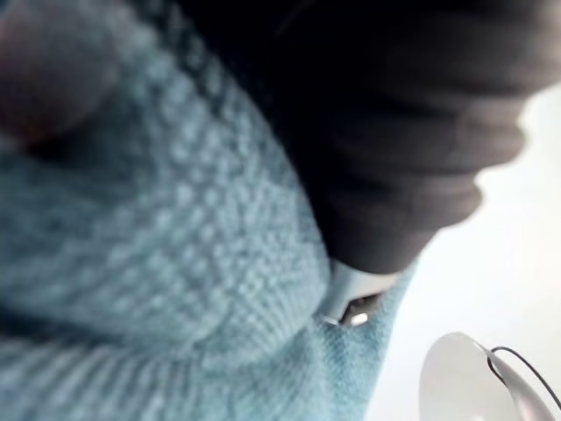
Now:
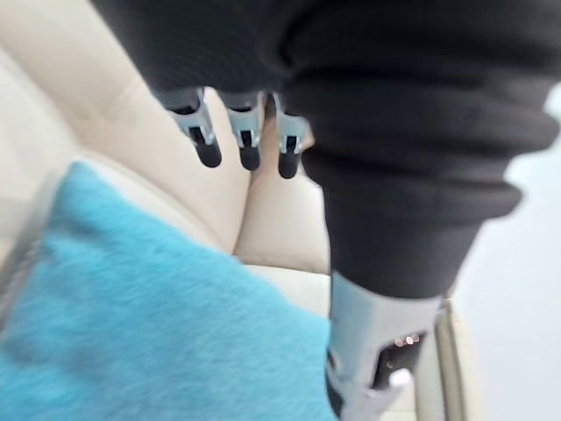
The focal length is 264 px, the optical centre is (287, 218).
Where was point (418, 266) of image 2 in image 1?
on the gripper
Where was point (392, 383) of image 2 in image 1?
on the gripper
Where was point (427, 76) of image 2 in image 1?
on the gripper
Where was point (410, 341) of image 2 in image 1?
on the gripper
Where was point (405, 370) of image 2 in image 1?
on the gripper
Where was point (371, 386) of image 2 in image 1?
on the gripper
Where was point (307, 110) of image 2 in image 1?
on the gripper
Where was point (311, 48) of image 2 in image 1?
on the gripper
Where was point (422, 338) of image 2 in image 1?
on the gripper
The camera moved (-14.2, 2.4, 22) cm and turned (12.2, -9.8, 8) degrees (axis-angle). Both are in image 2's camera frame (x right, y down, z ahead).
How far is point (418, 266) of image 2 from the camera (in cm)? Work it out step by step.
Same point in image 1: it moves with the camera, so can't triangulate
Estimated depth: about 5.4 cm
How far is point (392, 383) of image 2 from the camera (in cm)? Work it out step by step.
Same point in image 1: it moves with the camera, so can't triangulate
Estimated depth: about 7.3 cm
